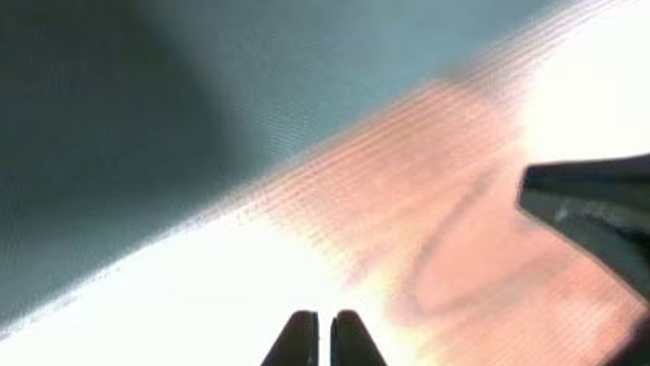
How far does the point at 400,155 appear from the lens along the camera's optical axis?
0.250 meters

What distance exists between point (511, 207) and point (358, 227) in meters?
0.104

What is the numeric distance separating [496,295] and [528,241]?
39 millimetres

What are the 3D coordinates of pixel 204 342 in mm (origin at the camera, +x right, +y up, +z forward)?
(-54, -71, 226)

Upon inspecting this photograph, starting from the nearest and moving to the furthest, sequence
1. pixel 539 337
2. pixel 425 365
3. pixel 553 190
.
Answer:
pixel 553 190 → pixel 425 365 → pixel 539 337

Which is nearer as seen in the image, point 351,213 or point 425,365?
point 351,213

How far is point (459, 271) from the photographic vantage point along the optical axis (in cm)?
28.8

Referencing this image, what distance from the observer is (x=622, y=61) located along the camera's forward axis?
31.0 centimetres

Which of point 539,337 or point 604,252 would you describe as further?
point 539,337

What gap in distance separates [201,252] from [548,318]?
244 millimetres

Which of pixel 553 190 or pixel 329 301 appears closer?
pixel 553 190

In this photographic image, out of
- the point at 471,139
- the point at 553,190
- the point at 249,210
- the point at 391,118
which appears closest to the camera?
the point at 553,190

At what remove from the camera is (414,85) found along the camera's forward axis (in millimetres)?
243

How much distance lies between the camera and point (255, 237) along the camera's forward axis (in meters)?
0.225

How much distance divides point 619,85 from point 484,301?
16.1 centimetres

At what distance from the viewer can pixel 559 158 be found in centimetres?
30.5

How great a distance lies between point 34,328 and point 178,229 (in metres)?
0.064

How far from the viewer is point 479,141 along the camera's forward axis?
27.1cm

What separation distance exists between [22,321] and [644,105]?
14.58 inches

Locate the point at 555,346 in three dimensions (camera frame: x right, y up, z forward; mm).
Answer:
(157, -112, 348)

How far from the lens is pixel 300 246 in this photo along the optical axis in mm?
237

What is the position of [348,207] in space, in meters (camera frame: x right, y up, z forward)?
(0.011, -0.012, 0.243)

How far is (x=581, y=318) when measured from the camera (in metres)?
0.354
